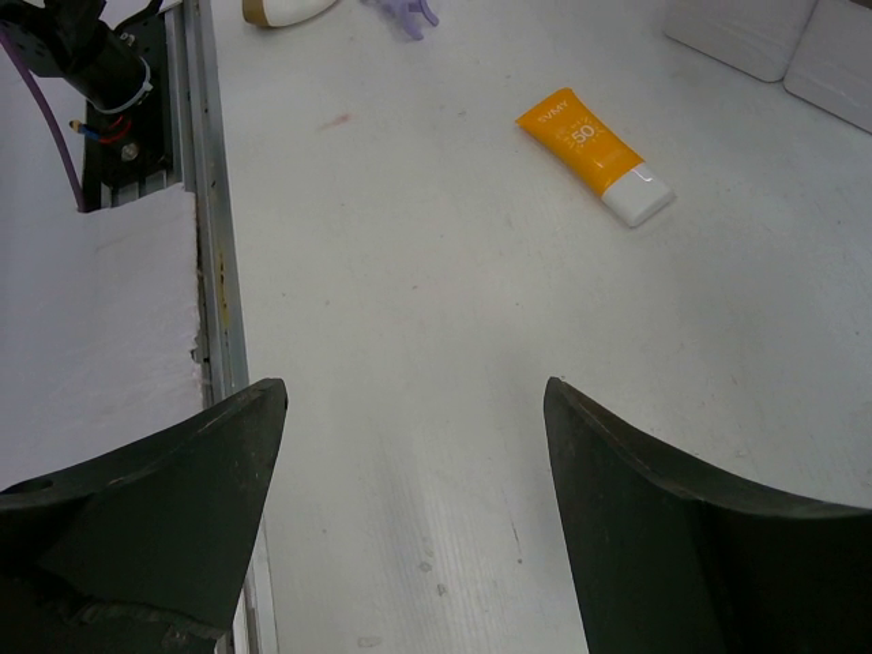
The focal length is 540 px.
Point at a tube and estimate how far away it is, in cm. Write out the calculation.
Location: (562, 123)
Edges: (579, 175), (616, 137)
Apparent span = sqrt((616 - 579)^2 + (175 - 137)^2) = 53 px
Actual span: about 3.3 cm
Depth = focal length * actual span / apparent span = 540 * 3.3 / 53 = 33.6 cm
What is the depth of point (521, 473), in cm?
31.0
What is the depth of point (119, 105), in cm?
49.1
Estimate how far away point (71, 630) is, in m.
0.07
